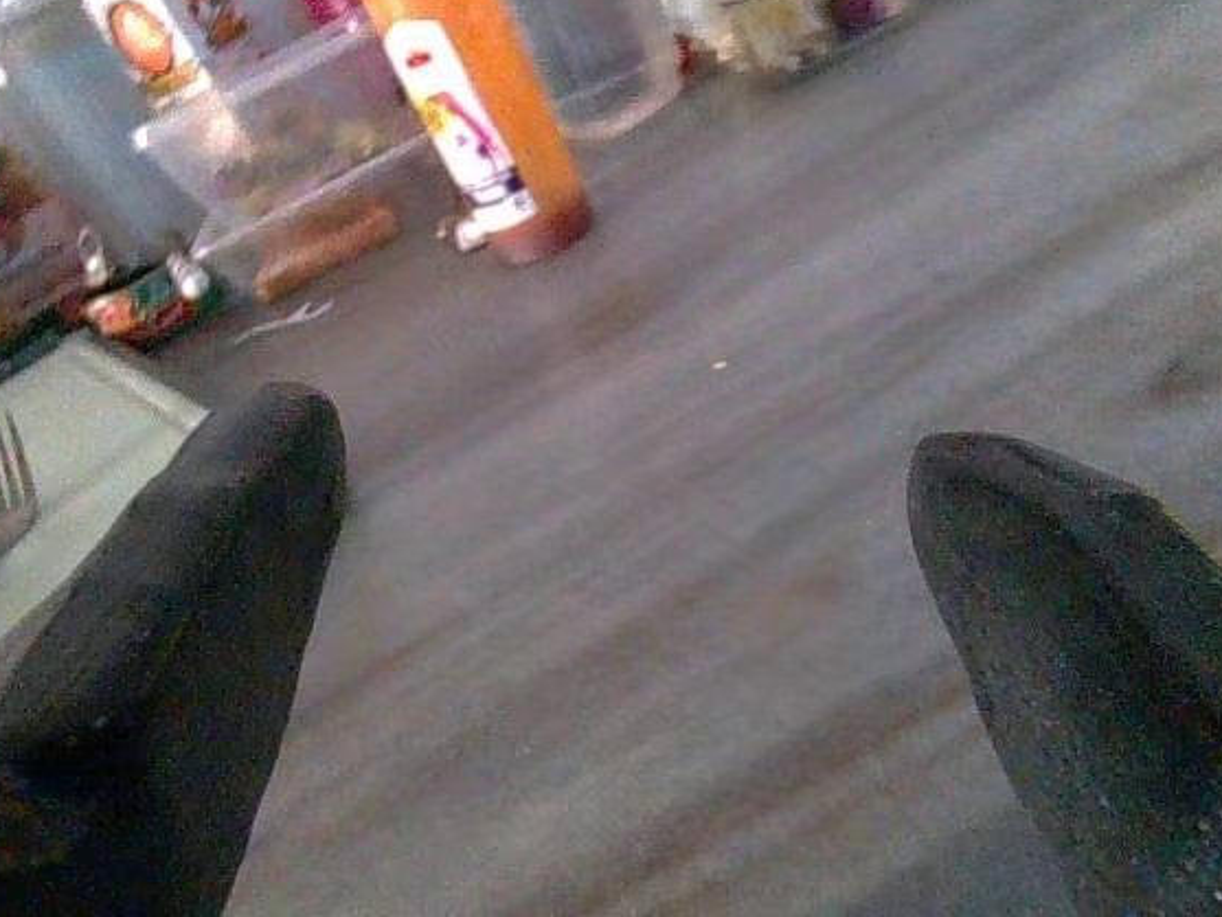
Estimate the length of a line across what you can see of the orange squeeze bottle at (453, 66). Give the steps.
Physical size ≈ 5.5 cm
Edge pixels: (404, 86), (524, 38)
Size in the image = √((524 − 404)² + (86 − 38)²) = 129 px
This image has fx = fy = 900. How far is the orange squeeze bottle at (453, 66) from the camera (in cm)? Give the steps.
Depth = focal length × physical size ÷ size in the image = 900 × 5.5 ÷ 129 = 38.4 cm
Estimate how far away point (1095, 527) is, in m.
0.072
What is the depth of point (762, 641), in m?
0.182
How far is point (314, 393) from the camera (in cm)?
9.7
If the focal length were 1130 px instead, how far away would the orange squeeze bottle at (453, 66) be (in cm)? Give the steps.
Depth = focal length × physical size ÷ size in the image = 1130 × 5.5 ÷ 129 = 48.2 cm
